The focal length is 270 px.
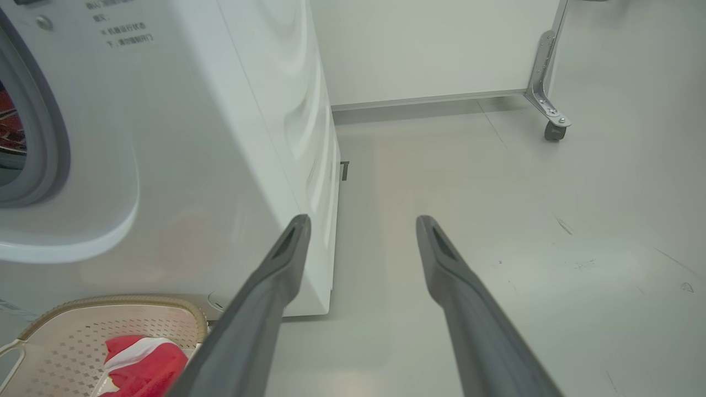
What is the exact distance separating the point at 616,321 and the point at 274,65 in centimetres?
56.7

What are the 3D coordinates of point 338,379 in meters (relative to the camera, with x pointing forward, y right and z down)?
(0.370, -0.017, 0.252)

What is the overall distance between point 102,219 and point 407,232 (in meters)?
0.458

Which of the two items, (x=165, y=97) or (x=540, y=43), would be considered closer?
(x=165, y=97)

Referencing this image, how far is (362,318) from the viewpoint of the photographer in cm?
42.8

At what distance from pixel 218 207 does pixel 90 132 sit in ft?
0.367

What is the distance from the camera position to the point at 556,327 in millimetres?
381

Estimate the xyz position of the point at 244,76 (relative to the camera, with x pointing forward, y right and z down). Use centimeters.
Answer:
(20.7, -8.2, -9.3)

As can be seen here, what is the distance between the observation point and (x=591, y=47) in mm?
1110

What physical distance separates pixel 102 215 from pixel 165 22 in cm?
23.6

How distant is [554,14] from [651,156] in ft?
1.336

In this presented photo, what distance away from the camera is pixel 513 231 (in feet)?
1.683

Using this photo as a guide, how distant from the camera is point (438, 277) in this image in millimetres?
80

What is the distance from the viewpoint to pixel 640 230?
47.2cm

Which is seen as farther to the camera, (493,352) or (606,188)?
(606,188)

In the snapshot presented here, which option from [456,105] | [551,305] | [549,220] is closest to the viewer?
[551,305]

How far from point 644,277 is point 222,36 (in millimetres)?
647

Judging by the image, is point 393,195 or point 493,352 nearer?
point 493,352

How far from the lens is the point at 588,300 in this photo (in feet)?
1.316

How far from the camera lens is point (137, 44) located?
0.482 feet

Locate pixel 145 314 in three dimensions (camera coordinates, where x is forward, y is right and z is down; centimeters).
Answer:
(35.9, -28.0, 15.9)

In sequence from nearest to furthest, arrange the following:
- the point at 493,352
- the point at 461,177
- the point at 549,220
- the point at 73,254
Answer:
the point at 493,352 → the point at 73,254 → the point at 549,220 → the point at 461,177

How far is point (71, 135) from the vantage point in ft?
0.684
